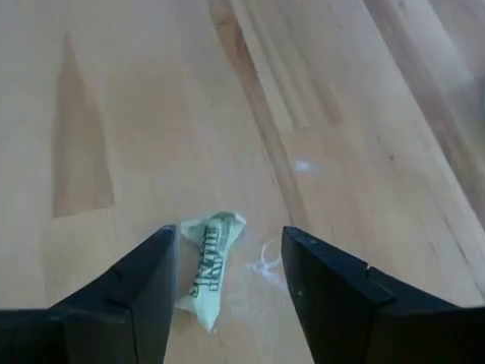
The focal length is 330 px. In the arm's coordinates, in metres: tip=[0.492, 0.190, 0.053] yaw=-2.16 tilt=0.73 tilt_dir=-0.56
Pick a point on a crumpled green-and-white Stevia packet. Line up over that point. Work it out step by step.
Crumpled green-and-white Stevia packet: pixel (207, 267)
Where the gripper would land: (226, 260)
Error right in the image ~ -0.009 m
Error up in the image ~ -0.003 m
Image right, in the arm's axes = (cos(yaw), sin(yaw)) = (cos(-2.16), sin(-2.16)) = (-0.556, -0.831)
Image up, in the arm's axes = (-sin(yaw), cos(yaw)) = (0.831, -0.556)
Move = error right * image right + error up * image up = -0.009 * (-0.556, -0.831) + (-0.003) * (0.831, -0.556) = (0.003, 0.009) m
New position = tip + move = (0.492, 0.190) + (0.003, 0.009) = (0.495, 0.199) m
Distance to move = sqrt(0.003**2 + 0.009**2) = 0.009 m
Lined up to begin with (within 0.02 m)? 0.009 < 0.02, so yes
